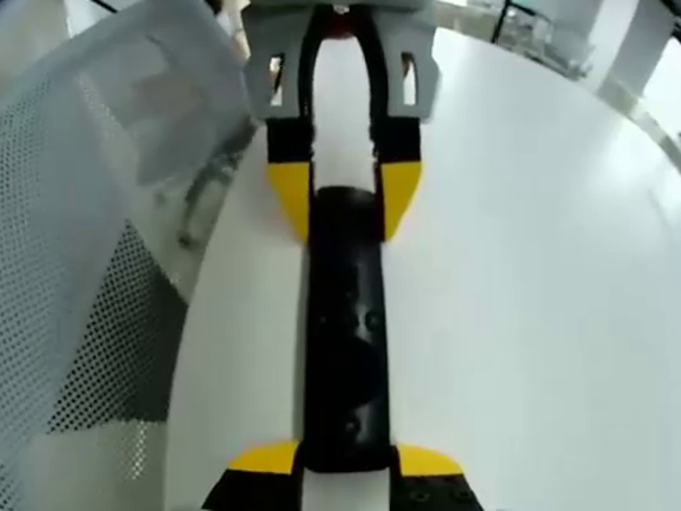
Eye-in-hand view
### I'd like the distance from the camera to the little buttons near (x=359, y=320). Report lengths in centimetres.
Roughly 13.3 cm.

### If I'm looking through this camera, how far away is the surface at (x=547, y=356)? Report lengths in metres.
Roughly 0.149 m.

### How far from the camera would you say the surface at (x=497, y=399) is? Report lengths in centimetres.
I'd estimate 13.7 cm.

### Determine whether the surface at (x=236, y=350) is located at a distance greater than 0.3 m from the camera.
Nope

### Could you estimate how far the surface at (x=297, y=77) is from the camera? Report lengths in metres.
Around 0.123 m.

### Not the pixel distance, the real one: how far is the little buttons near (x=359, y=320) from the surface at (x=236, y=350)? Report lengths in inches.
roughly 2.7 in

